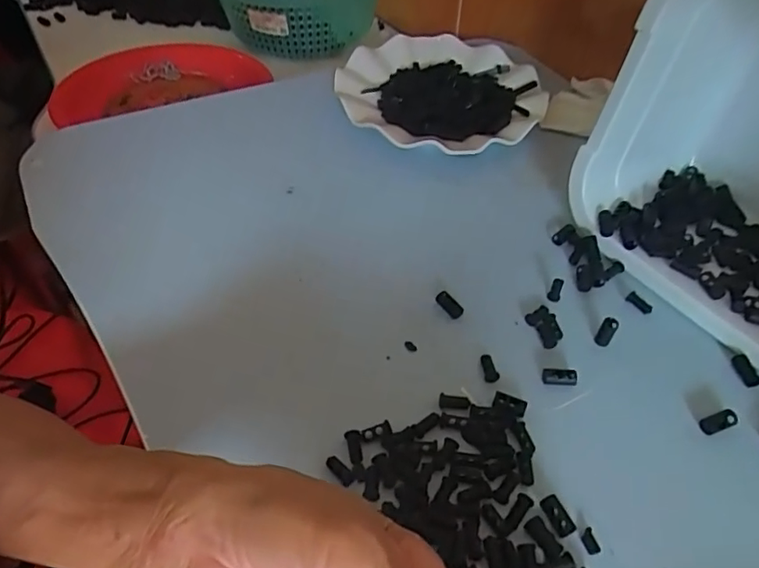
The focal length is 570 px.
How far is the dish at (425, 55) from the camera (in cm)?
51.4
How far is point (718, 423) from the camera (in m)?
0.304
